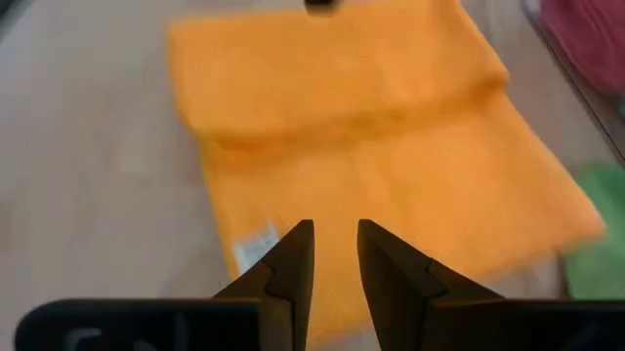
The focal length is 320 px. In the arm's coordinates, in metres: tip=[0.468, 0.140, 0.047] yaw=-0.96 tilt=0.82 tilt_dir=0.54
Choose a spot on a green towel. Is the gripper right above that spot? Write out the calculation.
Green towel: at (596, 262)
Going straight down, the gripper lands at: (321, 261)
Gap right in the image ≈ 0.140 m
Gap up in the image ≈ 0.002 m
Image right, in the arm's axes = (cos(yaw), sin(yaw)) = (cos(-0.96), sin(-0.96)) = (0.574, -0.819)
Image up, in the arm's axes = (-sin(yaw), cos(yaw)) = (0.819, 0.574)
Move = gap right · image right + gap up · image up = 0.140 · (0.574, -0.819) + 0.002 · (0.819, 0.574) = (0.082, -0.114) m
New position = tip + move = (0.468, 0.140) + (0.082, -0.114) = (0.550, 0.026) m
Distance to move = √(0.082² + (-0.114)²) = 0.140 m
Lined up (within 0.02 m)? 0.140 ≥ 0.02, so no
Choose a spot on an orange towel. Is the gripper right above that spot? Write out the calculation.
Orange towel: at (353, 118)
Going straight down, the gripper lands at: (321, 261)
Gap right in the image ≈ 0.018 m
Gap up in the image ≈ 0.081 m
Image right, in the arm's axes = (cos(yaw), sin(yaw)) = (cos(-0.96), sin(-0.96)) = (0.574, -0.819)
Image up, in the arm's axes = (-sin(yaw), cos(yaw)) = (0.819, 0.574)
Move = gap right · image right + gap up · image up = 0.018 · (0.574, -0.819) + 0.081 · (0.819, 0.574) = (0.077, 0.032) m
New position = tip + move = (0.468, 0.140) + (0.077, 0.032) = (0.545, 0.172) m
Distance to move = √(0.077² + 0.032²) = 0.083 m
Lined up (within 0.02 m)? 0.083 ≥ 0.02, so no
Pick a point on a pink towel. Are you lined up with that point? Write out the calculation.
Pink towel: at (584, 22)
Going straight down, the gripper lands at: (321, 261)
Gap right in the image ≈ 0.179 m
Gap up in the image ≈ 0.160 m
Image right, in the arm's axes = (cos(yaw), sin(yaw)) = (cos(-0.96), sin(-0.96)) = (0.574, -0.819)
Image up, in the arm's axes = (-sin(yaw), cos(yaw)) = (0.819, 0.574)
Move = gap right · image right + gap up · image up = 0.179 · (0.574, -0.819) + 0.160 · (0.819, 0.574) = (0.234, -0.055) m
New position = tip + move = (0.468, 0.140) + (0.234, -0.055) = (0.702, 0.085) m
Distance to move = √(0.234² + (-0.055)²) = 0.240 m
Lined up (within 0.02 m)? 0.240 ≥ 0.02, so no
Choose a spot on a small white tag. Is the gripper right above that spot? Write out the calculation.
Small white tag: at (250, 249)
Going straight down, the gripper lands at: (321, 261)
Gap right in the image ≈ -0.035 m
Gap up in the image ≈ 0.006 m
Image right, in the arm's axes = (cos(yaw), sin(yaw)) = (cos(-0.96), sin(-0.96)) = (0.574, -0.819)
Image up, in the arm's axes = (-sin(yaw), cos(yaw)) = (0.819, 0.574)
Move = gap right · image right + gap up · image up = -0.035 · (0.574, -0.819) + 0.006 · (0.819, 0.574) = (-0.015, 0.032) m
New position = tip + move = (0.468, 0.140) + (-0.015, 0.032) = (0.453, 0.172) m
Distance to move = √((-0.015)² + 0.032²) = 0.035 m
Lined up (within 0.02 m)? 0.035 ≥ 0.02, so no
